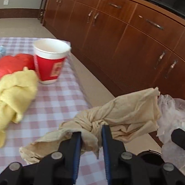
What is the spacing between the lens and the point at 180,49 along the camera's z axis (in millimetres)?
646

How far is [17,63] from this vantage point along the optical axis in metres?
0.227

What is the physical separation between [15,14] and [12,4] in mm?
221

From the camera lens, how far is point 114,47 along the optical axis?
1008mm

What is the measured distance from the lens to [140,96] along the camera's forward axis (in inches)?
4.58

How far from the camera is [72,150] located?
3.23 inches

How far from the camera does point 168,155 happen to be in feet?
0.472

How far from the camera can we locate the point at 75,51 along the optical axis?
55.13 inches

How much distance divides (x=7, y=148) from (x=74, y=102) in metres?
0.152

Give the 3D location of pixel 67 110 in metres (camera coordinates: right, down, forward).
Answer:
(-0.045, 0.032, 0.248)

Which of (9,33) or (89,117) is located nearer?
(89,117)

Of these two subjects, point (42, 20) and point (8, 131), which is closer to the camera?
point (8, 131)

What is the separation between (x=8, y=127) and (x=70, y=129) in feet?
0.451

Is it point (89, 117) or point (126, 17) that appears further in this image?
point (126, 17)

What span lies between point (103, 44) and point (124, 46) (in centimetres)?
21.3

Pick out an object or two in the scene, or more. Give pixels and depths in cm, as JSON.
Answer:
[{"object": "red paper cup", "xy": [50, 61], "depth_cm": 24.5}, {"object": "red bag", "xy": [11, 66], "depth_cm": 21.7}, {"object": "crumpled beige rag", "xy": [124, 118], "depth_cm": 11.6}, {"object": "long wooden sideboard", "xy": [140, 41], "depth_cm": 83.5}, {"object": "yellow cloth", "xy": [13, 103], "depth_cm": 17.5}]

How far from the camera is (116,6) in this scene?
89.7cm
